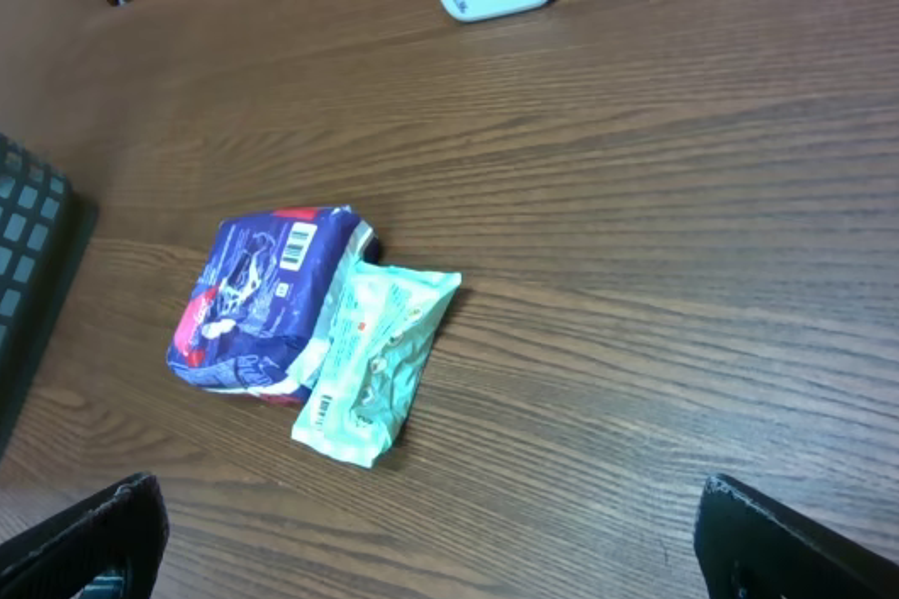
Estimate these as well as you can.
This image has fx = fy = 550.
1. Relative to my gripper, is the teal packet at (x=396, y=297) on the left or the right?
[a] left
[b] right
a
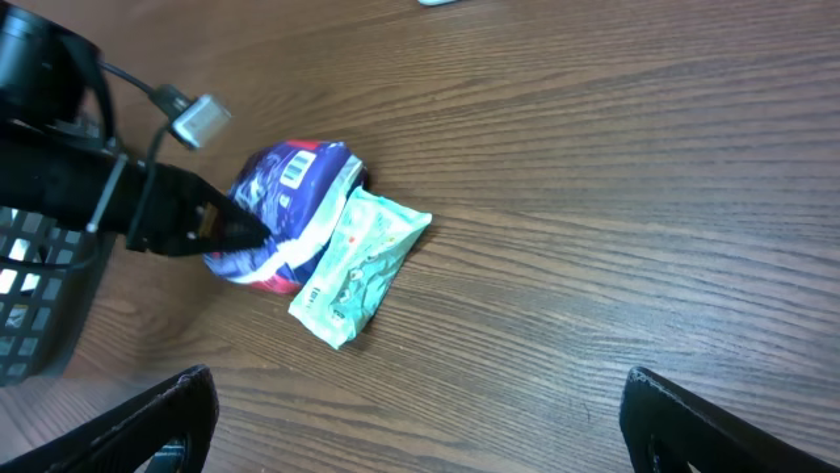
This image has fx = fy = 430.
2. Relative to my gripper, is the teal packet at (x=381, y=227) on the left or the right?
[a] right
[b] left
b
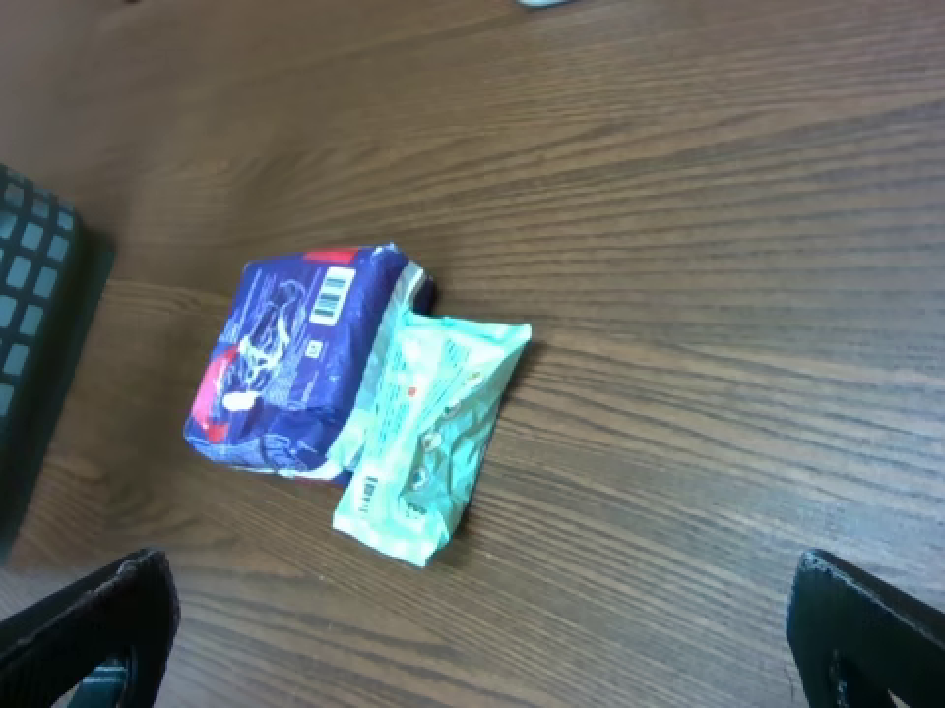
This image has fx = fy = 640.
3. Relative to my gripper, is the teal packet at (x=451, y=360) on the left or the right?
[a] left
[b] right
a
